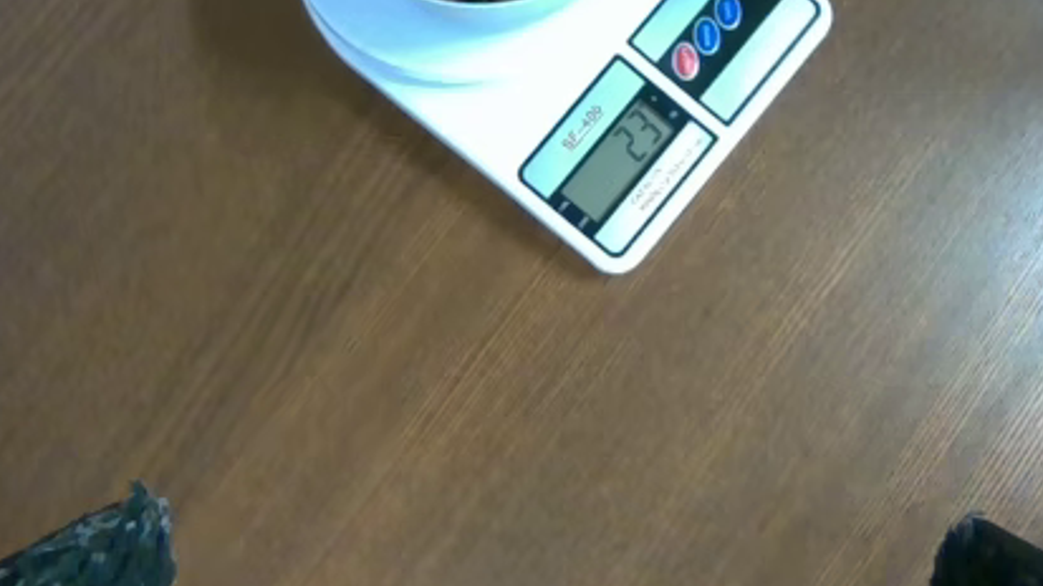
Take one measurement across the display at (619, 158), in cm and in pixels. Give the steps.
Physical size ≈ 5.2 cm
Endpoints: (578, 208), (658, 113)
Size in pixels = sqrt((658 - 578)^2 + (208 - 113)^2) = 124 px
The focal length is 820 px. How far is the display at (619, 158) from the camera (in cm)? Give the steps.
Depth = focal length * physical size / size in pixels = 820 * 5.2 / 124 = 34.4 cm
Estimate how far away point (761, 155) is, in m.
0.36
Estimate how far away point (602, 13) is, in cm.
34.5
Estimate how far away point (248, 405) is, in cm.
35.0
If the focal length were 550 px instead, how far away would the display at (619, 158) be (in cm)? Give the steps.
Depth = focal length * physical size / size in pixels = 550 * 5.2 / 124 = 23.1 cm
